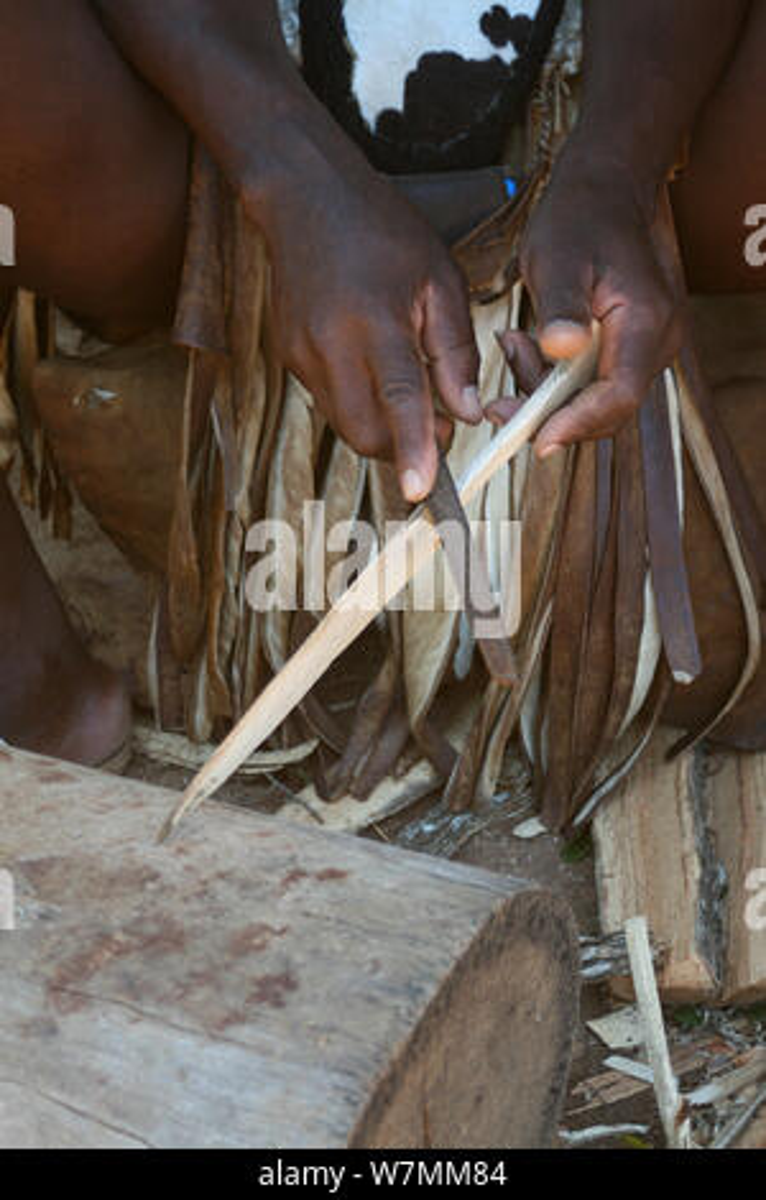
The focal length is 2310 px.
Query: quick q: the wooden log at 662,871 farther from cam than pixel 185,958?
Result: yes
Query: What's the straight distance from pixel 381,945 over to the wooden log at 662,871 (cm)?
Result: 33.7
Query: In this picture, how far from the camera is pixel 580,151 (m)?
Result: 1.163
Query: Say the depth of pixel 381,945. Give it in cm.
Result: 93.5
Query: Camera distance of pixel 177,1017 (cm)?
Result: 91.2
